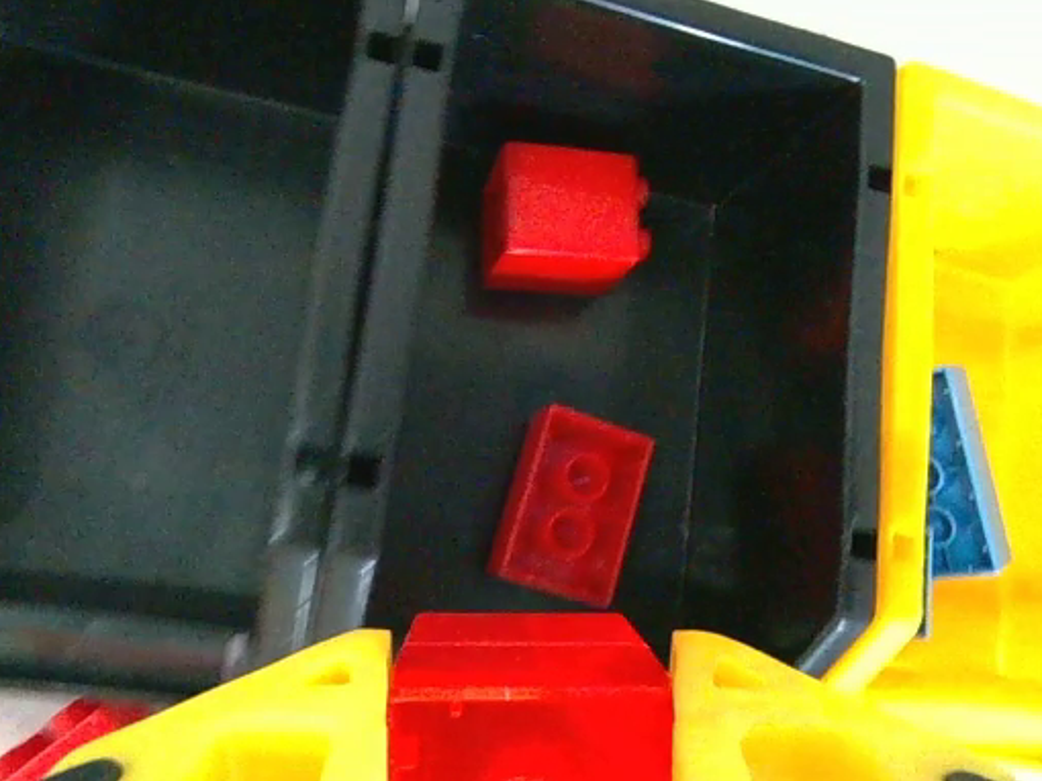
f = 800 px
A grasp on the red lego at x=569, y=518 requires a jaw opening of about 1.4 inches.
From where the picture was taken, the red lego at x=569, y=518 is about 8.6 inches away.
